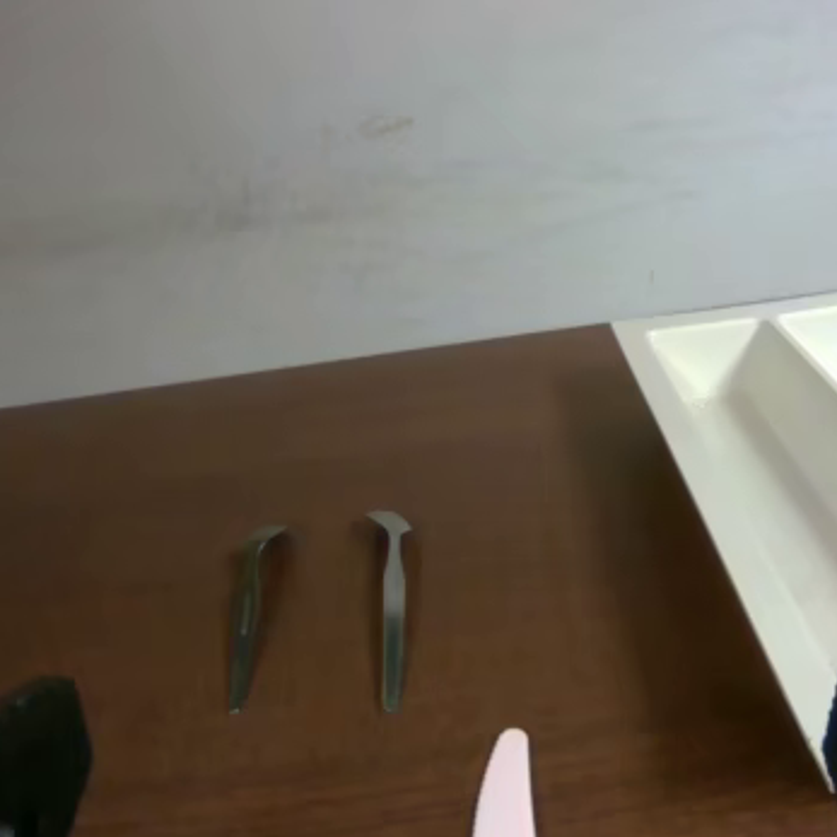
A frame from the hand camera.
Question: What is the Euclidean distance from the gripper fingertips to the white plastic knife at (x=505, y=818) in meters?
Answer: ~0.197 m

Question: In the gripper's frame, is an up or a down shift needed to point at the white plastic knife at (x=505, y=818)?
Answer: down

